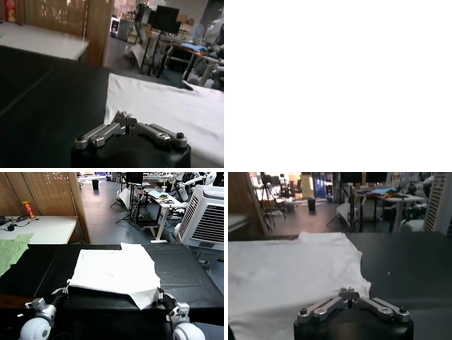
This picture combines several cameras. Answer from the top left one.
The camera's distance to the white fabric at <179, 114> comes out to 434 mm.
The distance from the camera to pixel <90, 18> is 1185 mm.
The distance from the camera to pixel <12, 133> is 272 mm.
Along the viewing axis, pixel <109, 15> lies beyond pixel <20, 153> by 721 mm.
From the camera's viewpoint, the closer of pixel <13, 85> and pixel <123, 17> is pixel <13, 85>.
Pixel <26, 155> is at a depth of 242 mm.
